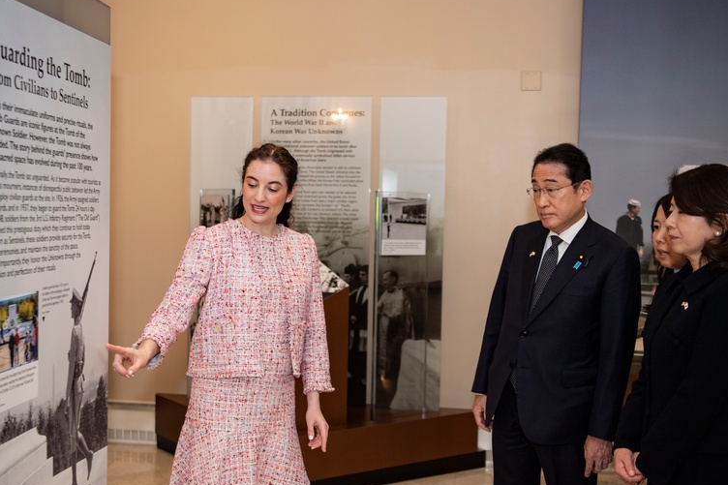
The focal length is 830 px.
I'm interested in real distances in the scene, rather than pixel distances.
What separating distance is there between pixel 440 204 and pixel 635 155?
4.44ft

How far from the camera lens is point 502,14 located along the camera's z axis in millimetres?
5860

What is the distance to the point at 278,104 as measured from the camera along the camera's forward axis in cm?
598

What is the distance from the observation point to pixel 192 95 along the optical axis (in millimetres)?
6187

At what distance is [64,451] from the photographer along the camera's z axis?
2.73 m

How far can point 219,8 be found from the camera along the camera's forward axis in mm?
6126

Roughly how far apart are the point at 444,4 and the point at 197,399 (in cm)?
395

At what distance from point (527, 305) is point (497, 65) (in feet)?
10.4

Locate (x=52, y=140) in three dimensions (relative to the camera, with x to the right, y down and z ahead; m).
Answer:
(-0.99, -0.32, 2.62)

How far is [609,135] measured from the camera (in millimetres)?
5692

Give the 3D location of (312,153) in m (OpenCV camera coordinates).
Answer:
(-0.37, -0.64, 5.94)

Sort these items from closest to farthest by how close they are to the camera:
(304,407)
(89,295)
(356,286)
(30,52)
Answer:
(30,52) < (89,295) < (304,407) < (356,286)

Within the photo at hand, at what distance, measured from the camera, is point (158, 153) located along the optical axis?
246 inches

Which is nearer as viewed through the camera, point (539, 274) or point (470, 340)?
point (539, 274)

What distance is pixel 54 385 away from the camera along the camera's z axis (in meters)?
2.64

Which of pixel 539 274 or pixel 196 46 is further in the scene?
pixel 196 46

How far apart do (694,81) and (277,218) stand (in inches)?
145

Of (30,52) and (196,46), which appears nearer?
(30,52)

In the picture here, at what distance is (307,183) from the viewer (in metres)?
5.95

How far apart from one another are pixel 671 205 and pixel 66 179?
195 centimetres

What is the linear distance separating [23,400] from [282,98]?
3861mm

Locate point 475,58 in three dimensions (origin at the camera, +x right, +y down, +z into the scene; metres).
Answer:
(0.79, -1.30, 5.91)

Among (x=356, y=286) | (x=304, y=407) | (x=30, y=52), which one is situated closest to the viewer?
(x=30, y=52)
